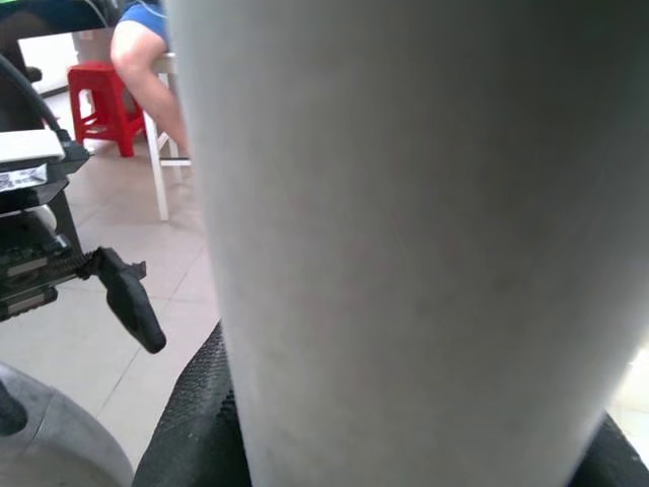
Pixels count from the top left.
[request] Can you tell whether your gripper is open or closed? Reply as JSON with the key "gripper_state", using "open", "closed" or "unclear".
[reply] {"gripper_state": "unclear"}
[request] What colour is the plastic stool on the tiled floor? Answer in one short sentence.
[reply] The plastic stool is red.
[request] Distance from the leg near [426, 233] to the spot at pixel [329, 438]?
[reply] Around 0.036 m, point to point.
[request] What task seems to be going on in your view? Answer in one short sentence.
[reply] No clear task can be made out, because a large grey surface blocks most of the view.
